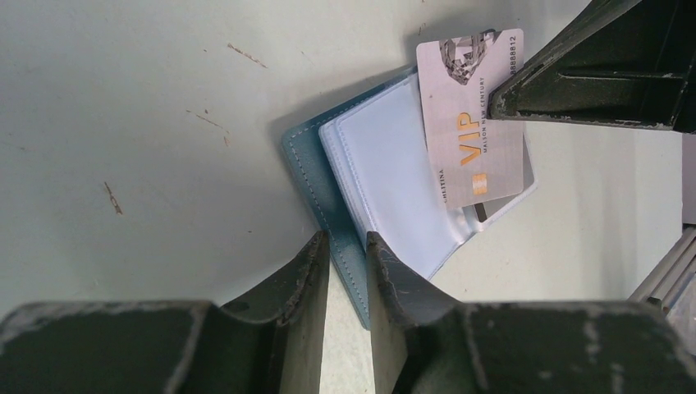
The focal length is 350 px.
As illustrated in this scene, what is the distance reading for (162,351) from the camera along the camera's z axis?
31 mm

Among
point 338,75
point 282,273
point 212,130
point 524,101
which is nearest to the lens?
point 282,273

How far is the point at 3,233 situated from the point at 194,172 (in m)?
0.052

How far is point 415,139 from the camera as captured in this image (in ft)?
0.555

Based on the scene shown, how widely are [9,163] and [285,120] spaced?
0.083 meters

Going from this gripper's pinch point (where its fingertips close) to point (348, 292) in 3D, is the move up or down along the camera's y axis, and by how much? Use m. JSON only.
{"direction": "down", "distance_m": 0.025}

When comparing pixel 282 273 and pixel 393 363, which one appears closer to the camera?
pixel 393 363

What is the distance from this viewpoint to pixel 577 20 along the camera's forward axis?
0.172m

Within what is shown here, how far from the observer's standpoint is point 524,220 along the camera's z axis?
0.249 m

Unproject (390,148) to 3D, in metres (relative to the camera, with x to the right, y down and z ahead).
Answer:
(0.018, -0.022, 0.159)

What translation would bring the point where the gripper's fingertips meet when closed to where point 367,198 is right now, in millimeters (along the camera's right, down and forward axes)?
(9, -18, 3)

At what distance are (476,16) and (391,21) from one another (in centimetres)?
6.9

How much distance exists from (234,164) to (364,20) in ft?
0.292

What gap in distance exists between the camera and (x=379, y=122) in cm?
15.4

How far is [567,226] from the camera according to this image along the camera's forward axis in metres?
0.288

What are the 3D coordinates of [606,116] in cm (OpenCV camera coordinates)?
(12.7, -4.1, 17.3)

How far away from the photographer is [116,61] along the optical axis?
0.107 meters

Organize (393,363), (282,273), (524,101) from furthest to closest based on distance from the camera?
1. (524,101)
2. (282,273)
3. (393,363)

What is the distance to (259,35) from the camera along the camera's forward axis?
13.2 centimetres

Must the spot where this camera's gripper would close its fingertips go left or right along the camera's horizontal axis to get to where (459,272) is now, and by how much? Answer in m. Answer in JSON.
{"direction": "right", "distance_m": 0.067}

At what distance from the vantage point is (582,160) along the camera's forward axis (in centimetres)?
29.7

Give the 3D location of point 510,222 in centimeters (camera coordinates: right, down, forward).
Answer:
(10.9, 1.6, 23.9)

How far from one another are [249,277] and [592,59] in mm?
184

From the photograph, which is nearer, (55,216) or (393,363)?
(393,363)

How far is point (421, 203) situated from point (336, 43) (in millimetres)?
83

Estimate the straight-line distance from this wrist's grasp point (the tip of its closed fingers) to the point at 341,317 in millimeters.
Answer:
39
